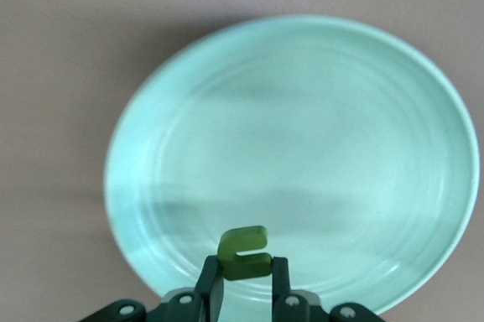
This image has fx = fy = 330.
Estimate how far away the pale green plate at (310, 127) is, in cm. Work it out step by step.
Actual size: about 18.7 cm
Edges: (111, 144), (478, 176)
Size in pixels = sqrt((478 - 111)^2 + (176 - 144)^2) = 368 px
Depth = focal length * actual size / size in pixels = 330 * 18.7 / 368 = 16.8 cm
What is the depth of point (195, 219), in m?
0.20
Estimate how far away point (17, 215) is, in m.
0.20
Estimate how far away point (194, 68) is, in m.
0.15
